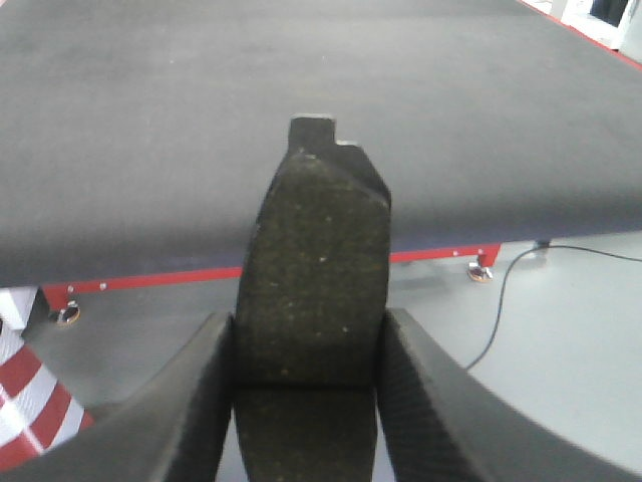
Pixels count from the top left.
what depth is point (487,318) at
1595 mm.
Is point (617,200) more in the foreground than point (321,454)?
No.
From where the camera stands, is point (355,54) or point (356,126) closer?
Point (356,126).
